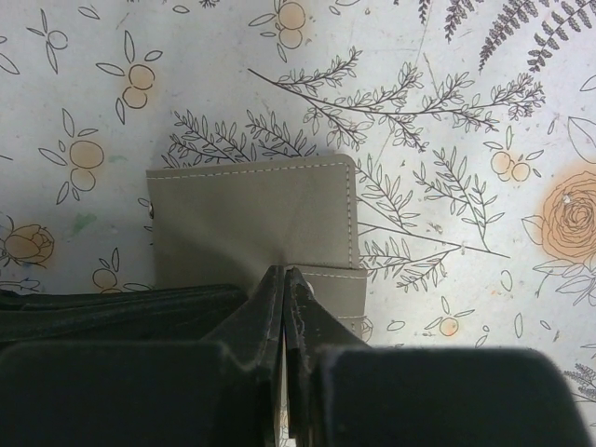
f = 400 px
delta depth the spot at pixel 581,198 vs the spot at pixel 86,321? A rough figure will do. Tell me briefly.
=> 61 mm more distance.
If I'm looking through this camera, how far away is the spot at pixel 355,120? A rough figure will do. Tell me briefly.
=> Approximately 162 mm.
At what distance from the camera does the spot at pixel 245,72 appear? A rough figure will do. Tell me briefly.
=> Depth: 153 mm.
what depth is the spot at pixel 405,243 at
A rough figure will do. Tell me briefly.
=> 176 mm, roughly.
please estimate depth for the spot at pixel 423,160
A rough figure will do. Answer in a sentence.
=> It's about 169 mm away.
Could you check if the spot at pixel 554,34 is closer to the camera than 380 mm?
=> yes
